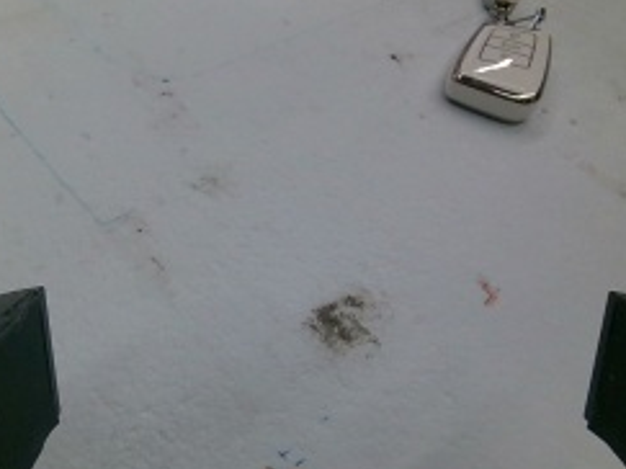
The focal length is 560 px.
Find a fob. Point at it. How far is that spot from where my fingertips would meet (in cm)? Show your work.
Where the fingertips would meet: pixel (313, 318), depth ≈ 11.4 cm
Fob: pixel (503, 68), depth ≈ 25.3 cm
Ahead = object depth - fingertip depth = 25.3 - 11.4 = 13.9 cm
Right of the fingertips ≈ 9.8 cm
Down from the fingertips ≈ -10.4 cm
Straight-line distance = √(ahead² + right² + down²) = √(13.9² + 9.8² + (-10.4)²) = 19.9 cm
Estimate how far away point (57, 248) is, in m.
0.187
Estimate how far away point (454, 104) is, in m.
0.259
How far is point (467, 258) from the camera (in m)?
0.205
